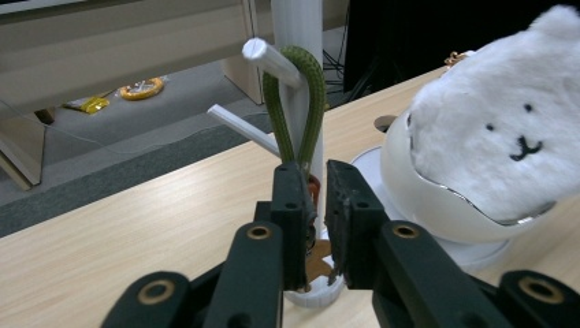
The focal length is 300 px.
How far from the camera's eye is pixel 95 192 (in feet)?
4.171

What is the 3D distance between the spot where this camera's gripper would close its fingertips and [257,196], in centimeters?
22.9

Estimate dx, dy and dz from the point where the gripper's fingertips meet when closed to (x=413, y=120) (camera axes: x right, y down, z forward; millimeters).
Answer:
(79, -38, 97)

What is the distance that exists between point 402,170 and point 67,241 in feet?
1.090

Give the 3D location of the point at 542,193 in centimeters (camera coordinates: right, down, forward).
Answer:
(17.9, 2.1, 20.9)

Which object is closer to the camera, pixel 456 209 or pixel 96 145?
pixel 456 209

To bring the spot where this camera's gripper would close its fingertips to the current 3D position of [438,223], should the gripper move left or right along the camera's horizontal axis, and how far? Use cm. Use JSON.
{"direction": "right", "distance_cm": 10.2}

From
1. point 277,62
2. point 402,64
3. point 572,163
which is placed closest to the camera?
point 277,62

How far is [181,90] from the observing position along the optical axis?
195.0cm

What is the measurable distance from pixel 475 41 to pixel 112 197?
1221mm

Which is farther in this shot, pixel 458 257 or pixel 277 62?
pixel 458 257

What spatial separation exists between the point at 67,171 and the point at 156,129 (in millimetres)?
453

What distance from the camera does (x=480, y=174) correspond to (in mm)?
214

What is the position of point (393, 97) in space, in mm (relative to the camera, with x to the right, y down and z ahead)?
(170, -110, 488)

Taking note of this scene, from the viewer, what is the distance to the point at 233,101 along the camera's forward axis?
5.925 ft

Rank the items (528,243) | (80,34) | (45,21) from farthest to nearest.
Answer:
(80,34) → (45,21) → (528,243)

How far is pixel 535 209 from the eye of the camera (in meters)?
0.213

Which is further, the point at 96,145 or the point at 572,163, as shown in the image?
the point at 96,145

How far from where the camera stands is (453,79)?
7.75 inches

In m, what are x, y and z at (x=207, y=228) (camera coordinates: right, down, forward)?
(-0.085, 0.066, 0.304)

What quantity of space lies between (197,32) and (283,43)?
4.775 feet

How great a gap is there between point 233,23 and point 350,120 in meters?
1.224

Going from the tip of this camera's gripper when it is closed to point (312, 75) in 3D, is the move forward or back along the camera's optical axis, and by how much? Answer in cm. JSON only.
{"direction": "back", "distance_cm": 1.8}

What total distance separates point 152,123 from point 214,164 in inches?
57.83

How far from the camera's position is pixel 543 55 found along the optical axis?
191 mm

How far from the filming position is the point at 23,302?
254 mm

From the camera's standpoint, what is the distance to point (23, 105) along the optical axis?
1.178m
